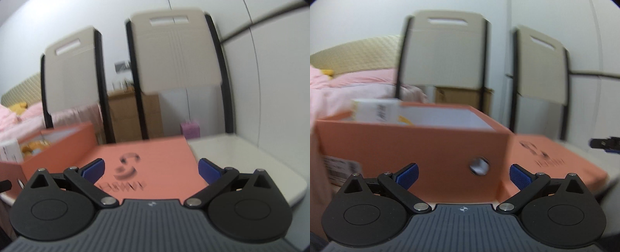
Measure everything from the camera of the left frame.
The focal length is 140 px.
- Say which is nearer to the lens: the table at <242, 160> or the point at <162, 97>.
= table at <242, 160>
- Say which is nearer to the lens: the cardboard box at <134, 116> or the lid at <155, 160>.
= lid
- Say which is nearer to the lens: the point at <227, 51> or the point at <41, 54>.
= point at <227, 51>
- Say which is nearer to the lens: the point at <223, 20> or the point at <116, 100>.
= point at <223, 20>
